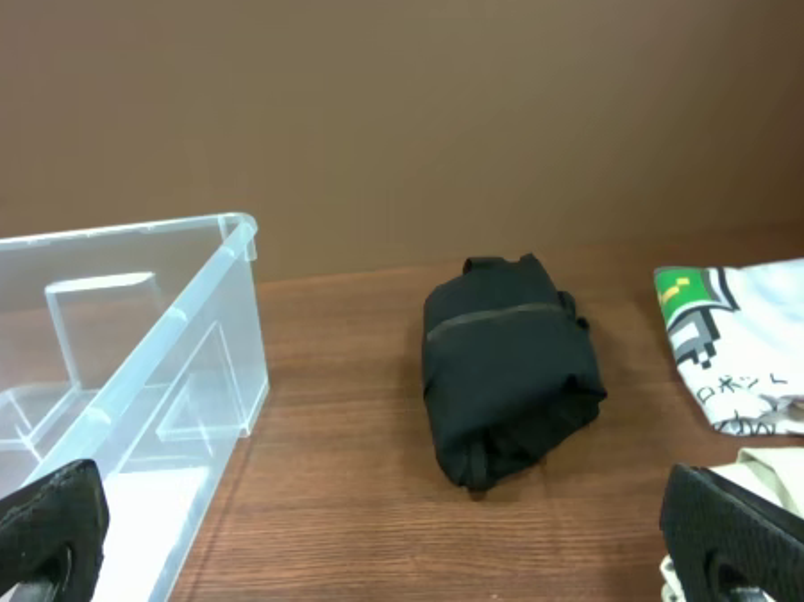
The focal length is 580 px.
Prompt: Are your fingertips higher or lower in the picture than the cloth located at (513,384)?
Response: Lower.

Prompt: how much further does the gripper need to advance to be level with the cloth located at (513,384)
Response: 19.6cm.

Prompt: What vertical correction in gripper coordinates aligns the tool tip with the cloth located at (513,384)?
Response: 11.6cm down.

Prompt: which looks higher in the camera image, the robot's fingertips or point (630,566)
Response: The robot's fingertips.

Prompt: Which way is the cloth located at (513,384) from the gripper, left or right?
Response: Right.

